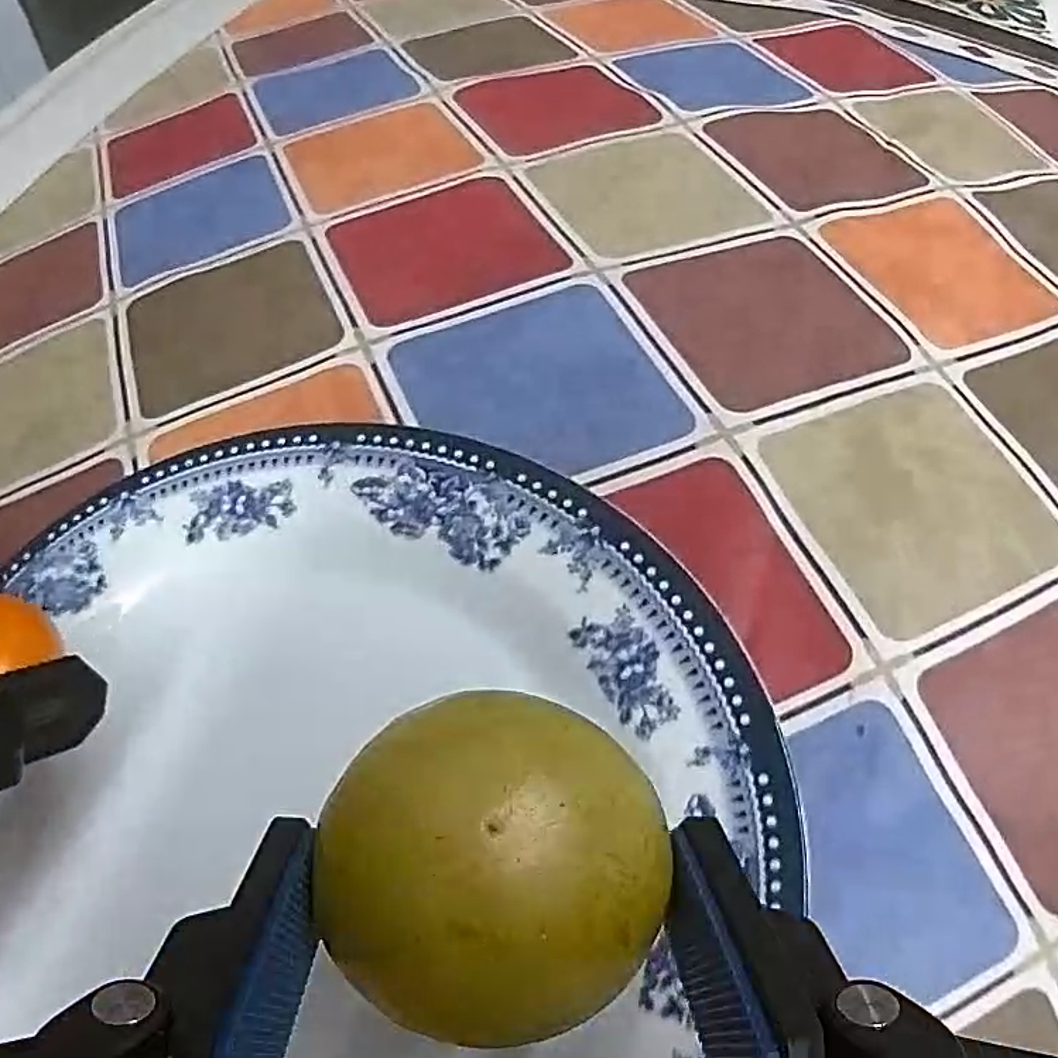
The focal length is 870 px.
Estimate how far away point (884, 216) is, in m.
0.265
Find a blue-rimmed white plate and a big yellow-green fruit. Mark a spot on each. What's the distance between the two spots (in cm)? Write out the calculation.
Blue-rimmed white plate: pixel (264, 596), depth ≈ 20.5 cm
Big yellow-green fruit: pixel (492, 852), depth ≈ 9.1 cm
Difference in the image plane ≈ 6.2 cm
Depth difference = 20.5 - 9.1 = 11.4 cm
Straight-line distance = √(difference in the image plane² + depth difference²) = √(6.2² + 11.4²) = 13.0 cm
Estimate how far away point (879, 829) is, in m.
0.167
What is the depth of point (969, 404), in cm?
22.0
